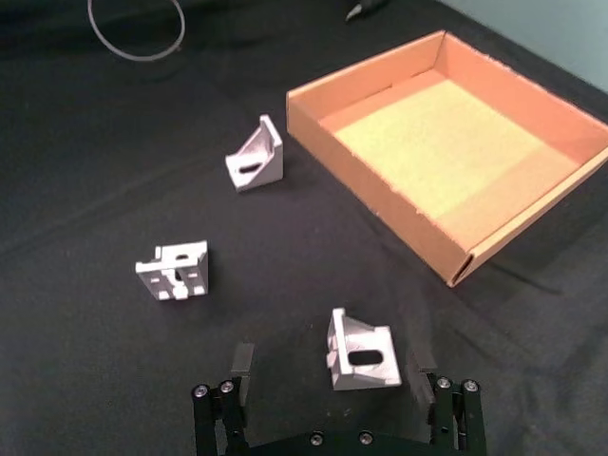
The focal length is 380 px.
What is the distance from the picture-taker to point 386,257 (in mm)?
274

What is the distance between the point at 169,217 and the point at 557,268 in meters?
0.29

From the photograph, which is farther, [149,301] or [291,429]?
[149,301]

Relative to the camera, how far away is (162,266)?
216 millimetres

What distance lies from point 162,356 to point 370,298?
13.7cm

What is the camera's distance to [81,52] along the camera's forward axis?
1.332ft

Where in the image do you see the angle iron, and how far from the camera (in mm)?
(358, 351), 222 mm

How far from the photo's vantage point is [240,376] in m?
0.14

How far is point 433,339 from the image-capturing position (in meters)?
0.24

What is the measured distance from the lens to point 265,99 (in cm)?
37.4

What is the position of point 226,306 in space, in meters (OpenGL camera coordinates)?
(-0.050, -0.051, -0.247)

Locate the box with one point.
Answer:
(380,190)

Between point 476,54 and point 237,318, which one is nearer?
point 237,318

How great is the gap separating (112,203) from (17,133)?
131 mm

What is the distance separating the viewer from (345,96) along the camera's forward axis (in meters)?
0.36

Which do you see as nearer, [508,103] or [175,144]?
[175,144]

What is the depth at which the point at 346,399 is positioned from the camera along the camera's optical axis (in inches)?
8.57

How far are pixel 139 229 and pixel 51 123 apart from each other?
158 mm

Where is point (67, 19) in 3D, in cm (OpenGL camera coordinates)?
(-28.1, 25.0, -44.3)
